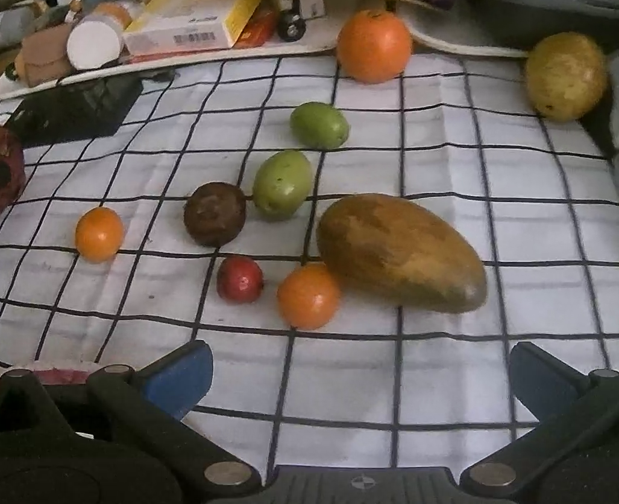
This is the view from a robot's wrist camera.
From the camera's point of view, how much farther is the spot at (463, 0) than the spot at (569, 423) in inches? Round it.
10
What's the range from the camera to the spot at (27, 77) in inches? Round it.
14
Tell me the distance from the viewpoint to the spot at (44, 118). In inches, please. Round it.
13
